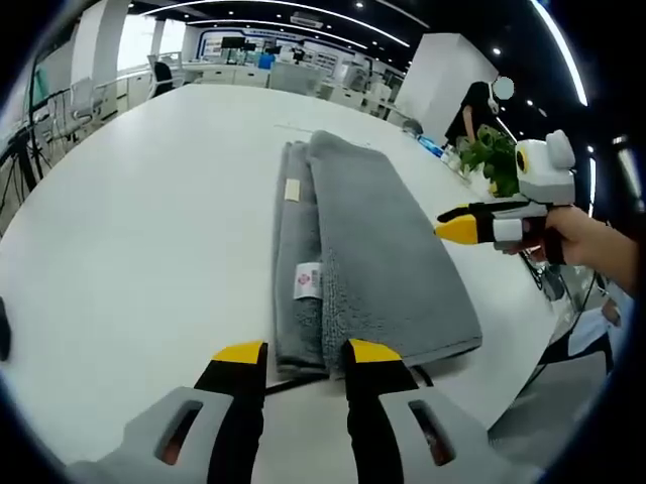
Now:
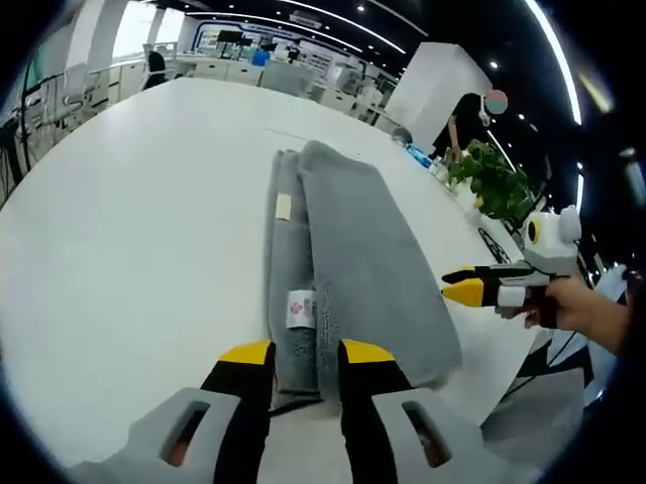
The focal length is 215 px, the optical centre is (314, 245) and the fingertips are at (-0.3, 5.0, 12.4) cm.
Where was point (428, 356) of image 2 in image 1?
[445, 331]
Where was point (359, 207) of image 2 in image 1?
[369, 188]
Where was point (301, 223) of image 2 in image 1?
[310, 203]
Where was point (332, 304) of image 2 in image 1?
[341, 274]
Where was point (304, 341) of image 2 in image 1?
[310, 311]
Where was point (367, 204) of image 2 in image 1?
[377, 186]
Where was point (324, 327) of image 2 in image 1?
[330, 295]
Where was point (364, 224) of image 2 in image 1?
[374, 203]
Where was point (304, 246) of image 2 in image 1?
[312, 224]
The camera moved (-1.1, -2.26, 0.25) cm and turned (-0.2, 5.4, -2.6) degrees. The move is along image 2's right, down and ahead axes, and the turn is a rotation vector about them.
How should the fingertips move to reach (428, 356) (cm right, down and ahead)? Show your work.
In image 1: (445, 331)
Lens distortion: too large to triangulate
Depth by eye ≈ 14.7 cm
Right of the camera ≈ 9.8 cm
Down from the camera ≈ 9.5 cm
Offset = (right, down, depth) - fingertips = (9.8, 9.5, 14.7) - (-0.3, 5.0, 12.4) = (10.1, 4.5, 2.3) cm
If I closed now, would that point be between the fingertips? no
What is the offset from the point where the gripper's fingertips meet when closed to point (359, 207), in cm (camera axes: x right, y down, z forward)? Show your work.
In image 1: (369, 188)
Lens distortion: small
Without the rotation = (369, 188) rotated by (0.2, -5.4, 2.6) degrees = (350, 190)
Disparity in y = 190 - 207 = -17 px
Pixels from centre = 190 - 245 = -55 px
Depth = (focal length * move down - pixels from centre * move ahead) / disparity = (215 * (-2.26) - (-55) * 0.25) / (-17) = (-485.9 - (-13.75)) / (-17) = -472.15 / (-17) = 27.8 cm
Right of the camera ≈ 6.1 cm
Down from the camera ≈ -5.1 cm
Offset = (right, down, depth) - fingertips = (6.1, -5.1, 27.8) - (-0.3, 5.0, 12.4) = (6.4, -10.1, 15.4) cm
If I closed now, would that point be between the fingertips? no
